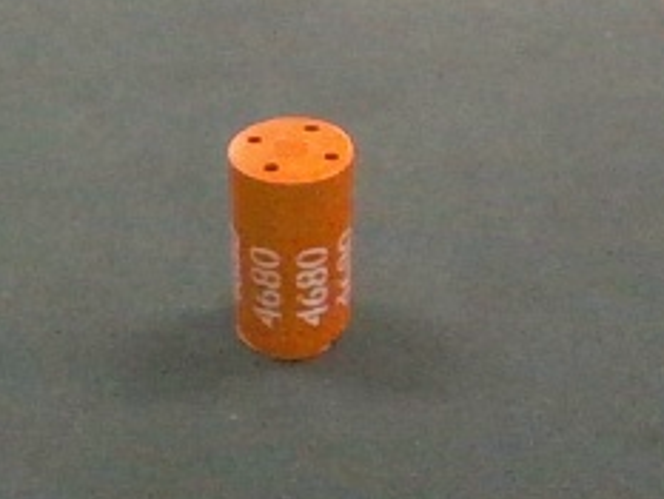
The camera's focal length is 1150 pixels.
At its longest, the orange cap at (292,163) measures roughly 8.8 centimetres.
